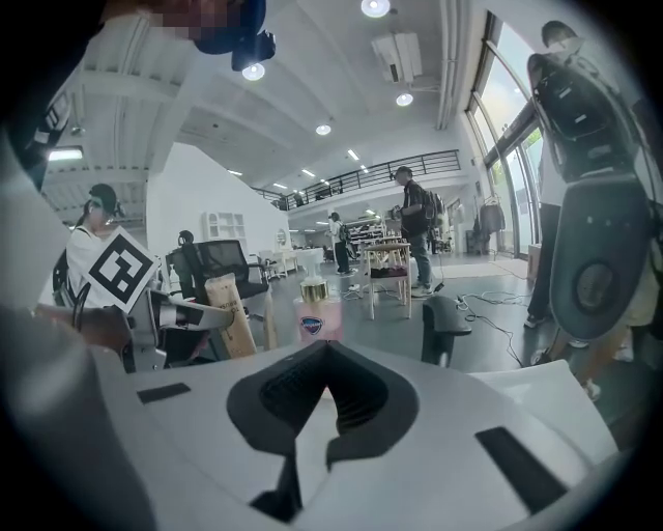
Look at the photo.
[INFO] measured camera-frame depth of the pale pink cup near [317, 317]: 0.20 meters
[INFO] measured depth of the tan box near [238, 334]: 0.21 meters
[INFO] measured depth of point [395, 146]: 4.85 meters
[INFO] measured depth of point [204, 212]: 2.85 meters
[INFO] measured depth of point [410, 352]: 0.89 meters
